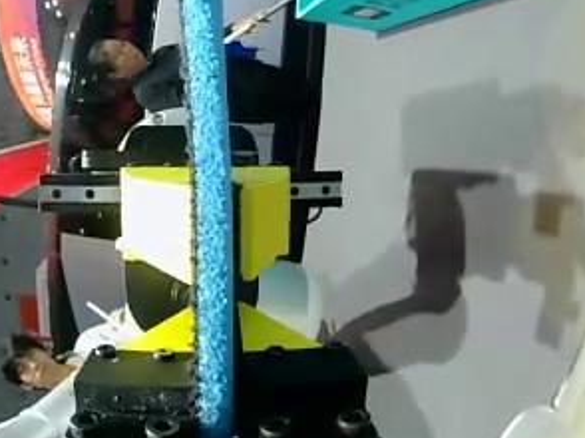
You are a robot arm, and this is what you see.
What's the distance to point (301, 60) from the camera position? A rough figure will do. roughly 100 inches
If I'm looking through this camera, how far away is point (444, 122)? A rough figure will do. roughly 19 inches
What's the depth to point (114, 42)? A rough figure will do. roughly 89 inches
Which is the more distant of point (146, 162) and point (261, 375)? point (146, 162)
Check: point (22, 283) nearer than 100 inches to camera? no
